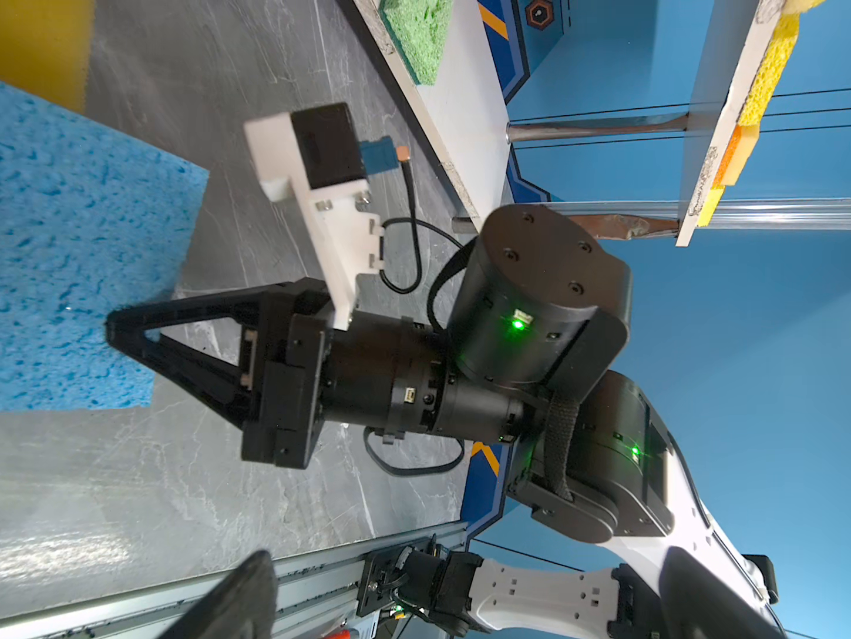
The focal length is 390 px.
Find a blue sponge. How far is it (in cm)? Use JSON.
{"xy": [59, 211], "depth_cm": 15.8}
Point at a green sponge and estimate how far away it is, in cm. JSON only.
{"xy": [423, 57], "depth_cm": 34.8}
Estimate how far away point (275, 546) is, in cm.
35.7
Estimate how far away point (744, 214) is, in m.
0.870
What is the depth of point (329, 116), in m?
0.163
